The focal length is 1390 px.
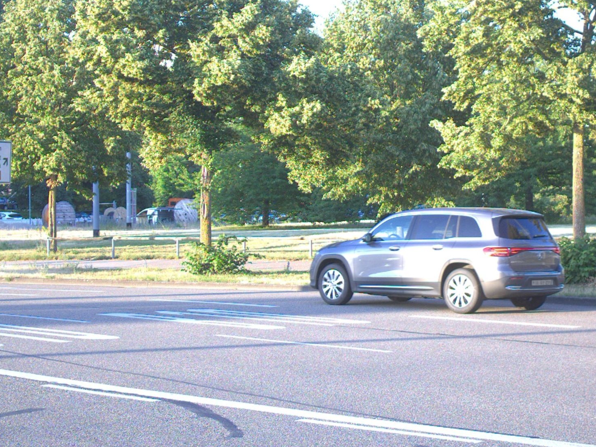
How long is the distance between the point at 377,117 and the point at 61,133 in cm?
1516

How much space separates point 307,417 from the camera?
10.4 m

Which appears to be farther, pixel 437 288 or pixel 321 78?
pixel 321 78

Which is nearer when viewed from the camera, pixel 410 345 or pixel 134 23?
pixel 410 345

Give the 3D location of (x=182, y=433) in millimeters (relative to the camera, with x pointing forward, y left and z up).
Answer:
(9623, 795, -1438)

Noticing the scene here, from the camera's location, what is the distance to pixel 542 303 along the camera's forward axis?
24095 mm

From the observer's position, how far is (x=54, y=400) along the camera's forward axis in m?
11.2

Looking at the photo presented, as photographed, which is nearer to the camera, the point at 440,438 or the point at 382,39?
the point at 440,438

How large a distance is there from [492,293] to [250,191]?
57.9 metres

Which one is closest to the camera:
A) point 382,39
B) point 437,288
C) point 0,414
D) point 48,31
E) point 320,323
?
point 0,414

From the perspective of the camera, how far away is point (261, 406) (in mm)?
11100

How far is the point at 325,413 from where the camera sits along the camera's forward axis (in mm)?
10678

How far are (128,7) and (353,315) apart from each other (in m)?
12.7

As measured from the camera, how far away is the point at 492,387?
40.4ft

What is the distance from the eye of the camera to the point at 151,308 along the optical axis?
22.8m

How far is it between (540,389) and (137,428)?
4.03 m

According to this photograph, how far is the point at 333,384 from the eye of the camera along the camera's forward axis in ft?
40.9

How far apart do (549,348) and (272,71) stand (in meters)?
17.5

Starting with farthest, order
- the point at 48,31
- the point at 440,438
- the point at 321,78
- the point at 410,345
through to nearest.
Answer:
1. the point at 48,31
2. the point at 321,78
3. the point at 410,345
4. the point at 440,438

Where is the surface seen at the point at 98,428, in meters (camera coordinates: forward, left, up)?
(9.84, 1.41, -1.44)

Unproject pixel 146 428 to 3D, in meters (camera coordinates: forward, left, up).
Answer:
(9.75, 1.05, -1.42)

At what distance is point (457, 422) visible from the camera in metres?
10.3

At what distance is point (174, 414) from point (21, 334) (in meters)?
7.50
